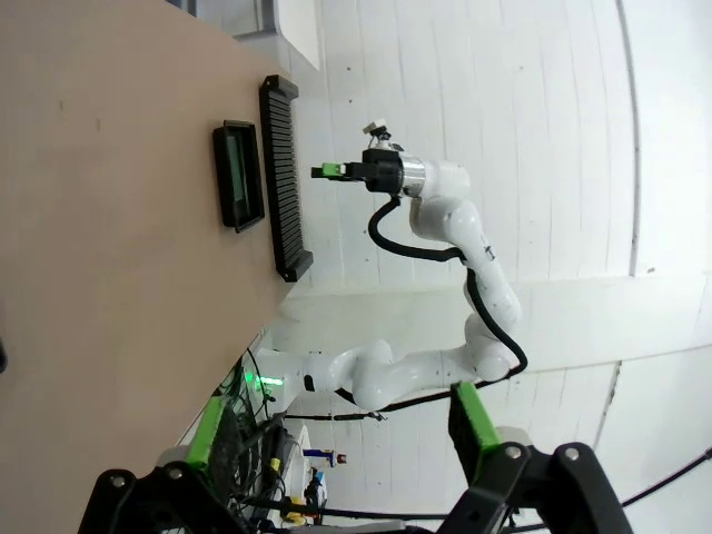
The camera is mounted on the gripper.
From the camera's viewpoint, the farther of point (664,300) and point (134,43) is point (664,300).
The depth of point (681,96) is 1.62 m.
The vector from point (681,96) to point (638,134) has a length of 0.47 m.
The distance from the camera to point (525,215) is 1.91 m.
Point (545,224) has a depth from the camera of 1.91 m.
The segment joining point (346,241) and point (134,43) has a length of 1.75 m.
